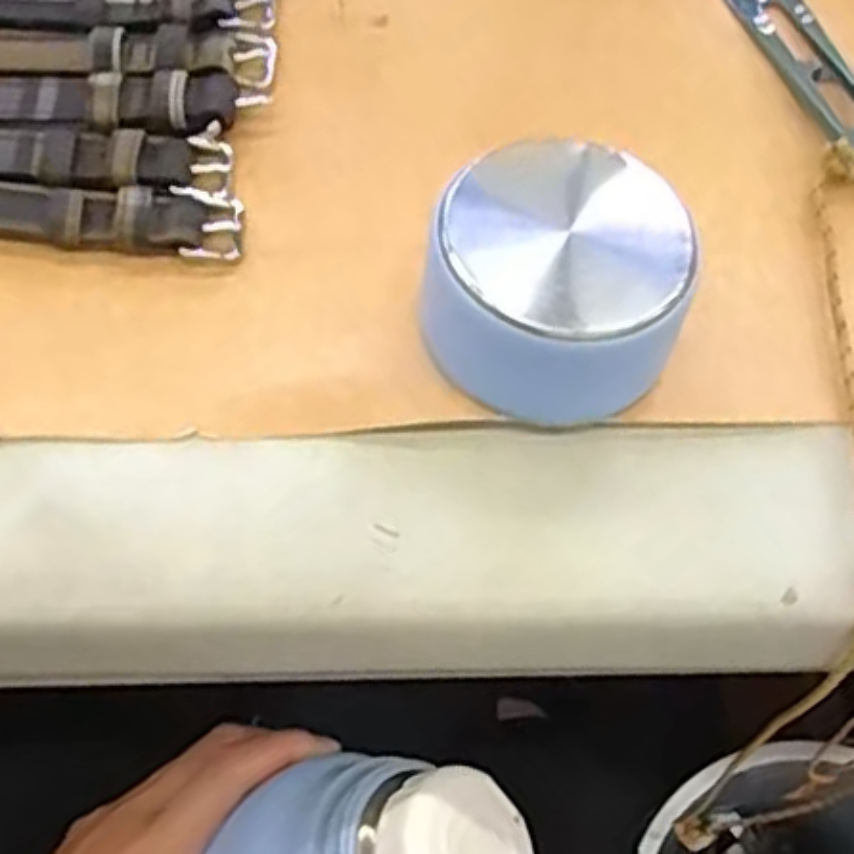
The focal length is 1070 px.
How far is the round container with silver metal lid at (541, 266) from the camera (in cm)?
29.6
